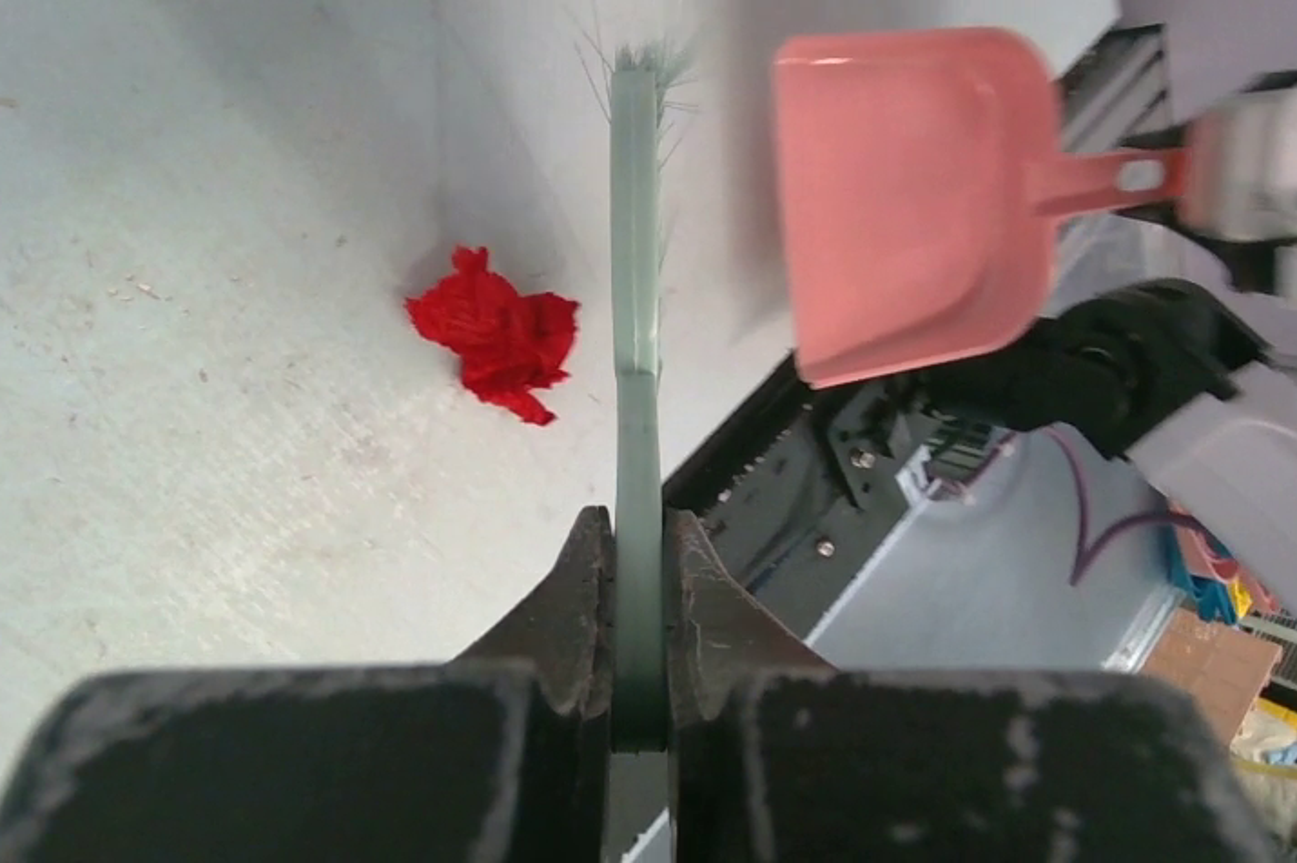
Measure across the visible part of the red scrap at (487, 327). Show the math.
True span ≈ 6.0 cm
Endpoints: (428, 292), (564, 372)
Apparent span = sqrt((564 - 428)^2 + (372 - 292)^2) = 158 px
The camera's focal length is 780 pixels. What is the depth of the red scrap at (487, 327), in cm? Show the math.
Distance from the camera = focal length * true span / apparent span = 780 * 6.0 / 158 = 29.6 cm
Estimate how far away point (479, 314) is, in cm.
28.6
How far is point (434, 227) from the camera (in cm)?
27.4
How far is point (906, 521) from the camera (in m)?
0.48
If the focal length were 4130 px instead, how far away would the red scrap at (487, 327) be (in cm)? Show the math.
Distance from the camera = focal length * true span / apparent span = 4130 * 6.0 / 158 = 156.8 cm
